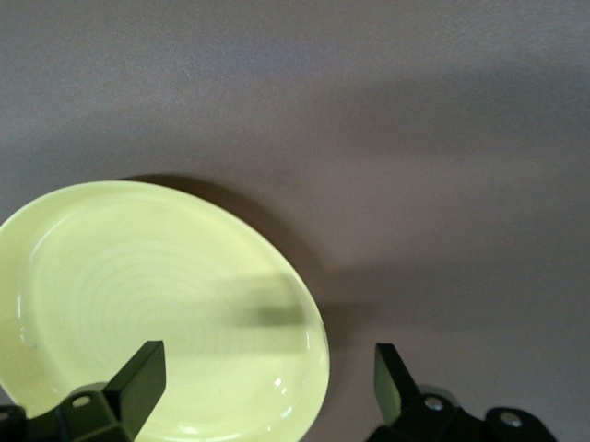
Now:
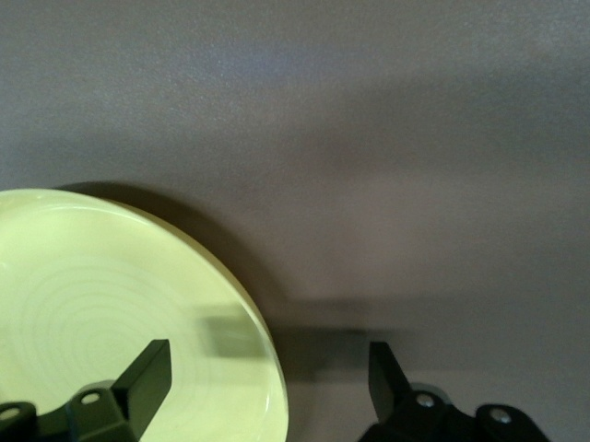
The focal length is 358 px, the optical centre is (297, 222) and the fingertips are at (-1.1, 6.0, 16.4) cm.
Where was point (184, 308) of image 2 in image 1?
[231, 282]
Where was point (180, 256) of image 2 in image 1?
[227, 235]
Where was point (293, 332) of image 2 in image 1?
[330, 300]
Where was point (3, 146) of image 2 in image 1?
[69, 145]
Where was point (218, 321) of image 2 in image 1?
[262, 294]
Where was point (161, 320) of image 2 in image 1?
[209, 295]
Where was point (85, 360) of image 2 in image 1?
[136, 336]
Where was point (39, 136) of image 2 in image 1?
[101, 135]
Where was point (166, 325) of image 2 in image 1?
[214, 299]
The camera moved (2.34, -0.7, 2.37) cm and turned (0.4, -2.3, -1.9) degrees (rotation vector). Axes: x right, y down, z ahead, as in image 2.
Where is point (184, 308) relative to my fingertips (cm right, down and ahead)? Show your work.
In image 1: (231, 282)
Lens distortion: small
With the camera's turn undone = (231, 282) rotated by (-0.4, 2.3, 1.9) degrees = (244, 282)
Shift in x = 244 − 184 = 60 px
Pixels from centre = 244 − 297 = -53 px
Depth = (focal length × move right − pixels from centre × move ahead) / shift = (358 × 2.34 − (-53) × 2.37) / 60 = (837.72 − (-125.61)) / 60 = 963.33 / 60 = 16.1 cm
Right of the camera = (x − centre x) × depth / focal length = (184 − 297) × 16.1 / 358 = -5.1 cm
Down from the camera = (y − centre y) × depth / focal length = (308 − 222) × 16.1 / 358 = 3.9 cm
From the fingertips = (right, down, depth) − fingertips = (-5.1, 3.9, 16.1) − (-1.1, 6.0, 16.4) = (-4.0, -2.1, -0.3) cm
Would the fingertips close on that exact spot? no
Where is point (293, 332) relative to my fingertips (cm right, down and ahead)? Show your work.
In image 1: (330, 300)
Lens distortion: small
With the camera's turn undone = (330, 300) rotated by (-0.4, 2.3, 1.9) degrees = (342, 304)
Shift in x = 342 − 293 = 49 px
Pixels from centre = 342 − 297 = 45 px
Depth = (focal length × move right − pixels from centre × move ahead) / shift = (358 × 2.34 − 45 × 2.37) / 49 = (837.72 − 106.65) / 49 = 731.07 / 49 = 14.9 cm
Right of the camera = (x − centre x) × depth / focal length = (293 − 297) × 14.9 / 358 = -0.2 cm
Down from the camera = (y − centre y) × depth / focal length = (332 − 222) × 14.9 / 358 = 4.6 cm
From the fingertips = (right, down, depth) − fingertips = (-0.2, 4.6, 14.9) − (-1.1, 6.0, 16.4) = (0.9, -1.4, -1.5) cm
Would the fingertips close on that exact spot? maybe
